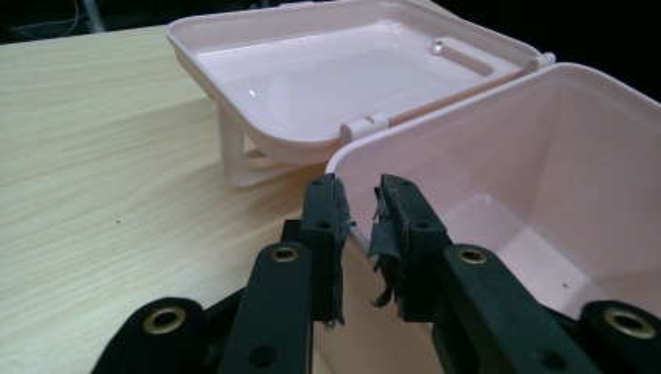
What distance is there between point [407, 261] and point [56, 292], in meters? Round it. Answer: 0.22 m
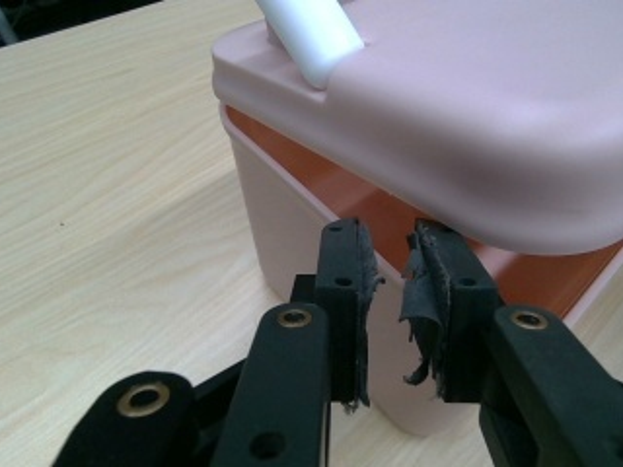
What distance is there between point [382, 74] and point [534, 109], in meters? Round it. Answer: 0.04 m
